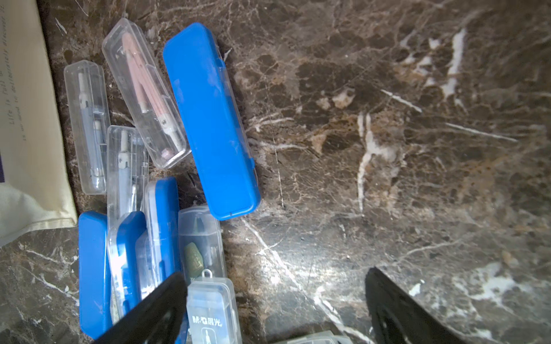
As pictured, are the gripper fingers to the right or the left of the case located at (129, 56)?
Right
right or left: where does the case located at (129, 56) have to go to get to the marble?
Right
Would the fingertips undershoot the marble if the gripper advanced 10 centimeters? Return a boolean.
False
